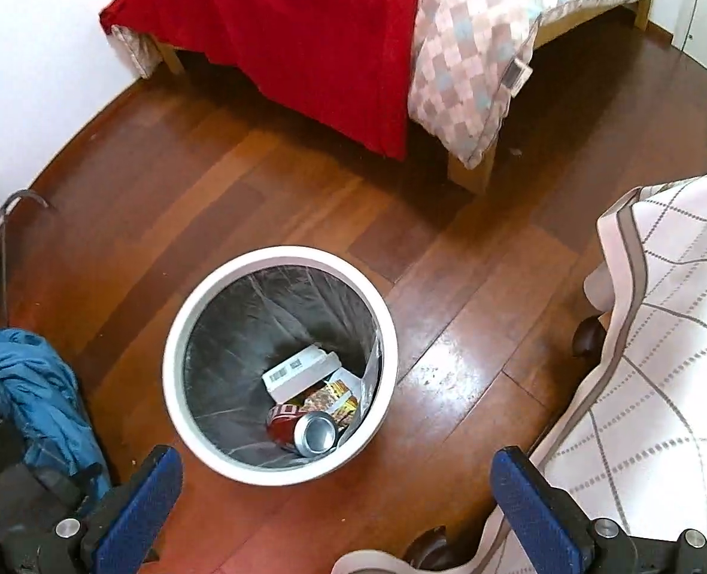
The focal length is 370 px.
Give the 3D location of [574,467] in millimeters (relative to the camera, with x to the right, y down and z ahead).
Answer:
(160, 120, 204)

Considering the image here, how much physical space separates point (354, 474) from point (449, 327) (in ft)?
0.963

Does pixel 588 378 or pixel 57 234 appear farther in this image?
pixel 57 234

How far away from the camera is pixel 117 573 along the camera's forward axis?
0.165ft

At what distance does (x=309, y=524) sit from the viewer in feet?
1.637

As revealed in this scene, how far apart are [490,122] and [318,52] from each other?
35.5cm

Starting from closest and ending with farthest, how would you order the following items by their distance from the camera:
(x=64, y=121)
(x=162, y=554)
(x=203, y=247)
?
(x=162, y=554), (x=203, y=247), (x=64, y=121)

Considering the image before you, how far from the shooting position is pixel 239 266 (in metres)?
0.396

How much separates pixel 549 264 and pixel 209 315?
0.599 metres

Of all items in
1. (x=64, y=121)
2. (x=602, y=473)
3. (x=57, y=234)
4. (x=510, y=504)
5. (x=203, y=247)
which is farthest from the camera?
(x=64, y=121)

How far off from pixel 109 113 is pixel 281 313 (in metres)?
1.473

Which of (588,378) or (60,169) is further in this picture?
(60,169)

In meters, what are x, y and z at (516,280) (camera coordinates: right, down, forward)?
(0.302, -0.019, 0.639)

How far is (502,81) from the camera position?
0.413 meters

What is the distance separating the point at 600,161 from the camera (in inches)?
29.50

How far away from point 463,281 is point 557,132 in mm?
551

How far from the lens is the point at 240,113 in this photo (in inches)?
39.50

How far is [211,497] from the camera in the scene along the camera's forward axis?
0.535m

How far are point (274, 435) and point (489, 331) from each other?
391mm

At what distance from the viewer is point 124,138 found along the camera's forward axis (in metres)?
1.115

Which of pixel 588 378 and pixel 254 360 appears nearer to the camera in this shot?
pixel 588 378

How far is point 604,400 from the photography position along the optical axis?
24.8cm

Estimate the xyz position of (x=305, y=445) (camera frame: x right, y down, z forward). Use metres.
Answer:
(-0.057, 0.191, 0.415)
